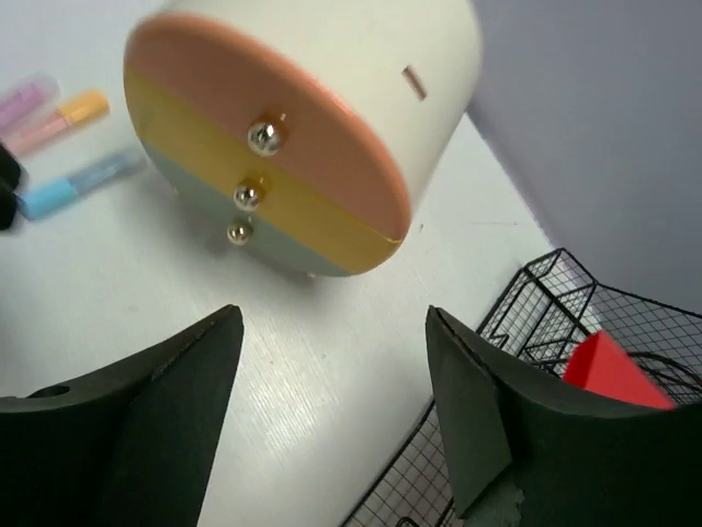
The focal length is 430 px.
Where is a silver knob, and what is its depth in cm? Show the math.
Location: (264, 136)
Edge pixels: (264, 122), (264, 156)
Span in the image = 156 - 122 = 34 px
Actual span ≈ 2.0 cm
Depth = focal length * actual span / span in the image = 430 * 2.0 / 34 = 25.3 cm
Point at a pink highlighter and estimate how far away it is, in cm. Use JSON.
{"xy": [27, 96], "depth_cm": 41.2}
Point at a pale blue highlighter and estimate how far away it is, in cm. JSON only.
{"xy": [40, 202], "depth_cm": 38.5}
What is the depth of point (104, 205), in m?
0.415
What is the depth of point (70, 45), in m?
0.451
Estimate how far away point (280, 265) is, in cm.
45.5
